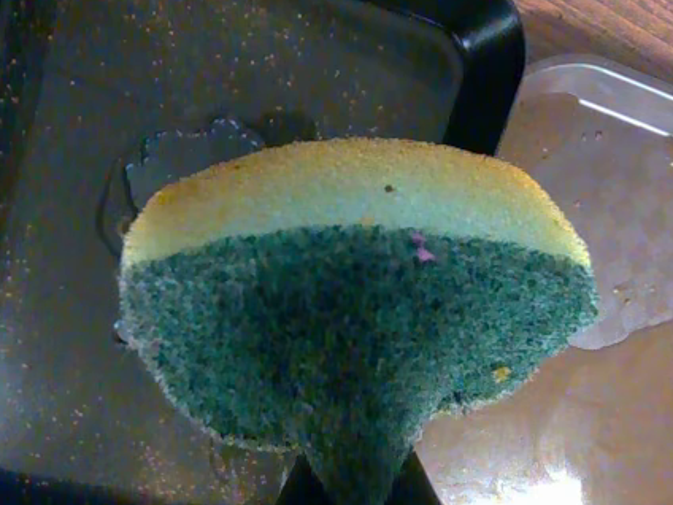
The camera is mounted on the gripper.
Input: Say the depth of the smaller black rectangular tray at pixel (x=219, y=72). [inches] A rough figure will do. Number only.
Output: 8
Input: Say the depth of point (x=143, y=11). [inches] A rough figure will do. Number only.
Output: 8
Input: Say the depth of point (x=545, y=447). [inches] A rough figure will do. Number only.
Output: 10
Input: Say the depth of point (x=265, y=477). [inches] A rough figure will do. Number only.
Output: 9
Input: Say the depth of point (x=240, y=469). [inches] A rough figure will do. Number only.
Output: 9
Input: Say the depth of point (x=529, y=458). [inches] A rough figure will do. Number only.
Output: 10
